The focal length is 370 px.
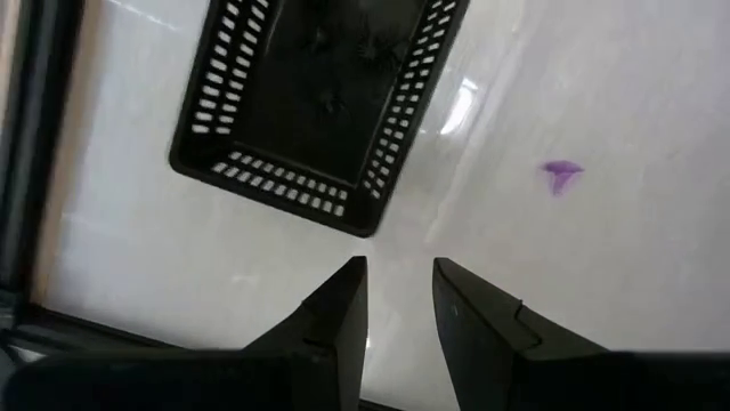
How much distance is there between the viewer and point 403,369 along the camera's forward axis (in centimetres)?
28.1

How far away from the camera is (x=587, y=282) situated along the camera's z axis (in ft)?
0.883

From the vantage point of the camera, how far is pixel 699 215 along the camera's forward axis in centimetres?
26.0

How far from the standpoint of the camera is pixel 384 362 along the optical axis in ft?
0.916

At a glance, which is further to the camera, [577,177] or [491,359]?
[577,177]

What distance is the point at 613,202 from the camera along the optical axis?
0.255 m

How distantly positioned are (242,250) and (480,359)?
0.213 m

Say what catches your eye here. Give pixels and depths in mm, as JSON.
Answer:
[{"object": "black basket", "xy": [321, 104], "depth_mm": 229}]

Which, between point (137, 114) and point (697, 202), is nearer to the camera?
point (137, 114)

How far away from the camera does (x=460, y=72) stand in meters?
0.232

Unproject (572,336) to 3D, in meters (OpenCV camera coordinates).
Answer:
(0.035, 0.022, 0.063)

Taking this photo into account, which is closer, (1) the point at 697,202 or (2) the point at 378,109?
(2) the point at 378,109

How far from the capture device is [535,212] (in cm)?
25.5

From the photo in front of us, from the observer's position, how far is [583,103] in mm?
239

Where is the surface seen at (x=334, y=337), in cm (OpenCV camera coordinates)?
(-0.6, 2.1, 6.2)

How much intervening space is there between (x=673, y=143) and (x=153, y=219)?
355mm

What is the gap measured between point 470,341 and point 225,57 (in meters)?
0.183

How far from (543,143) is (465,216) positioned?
0.070m
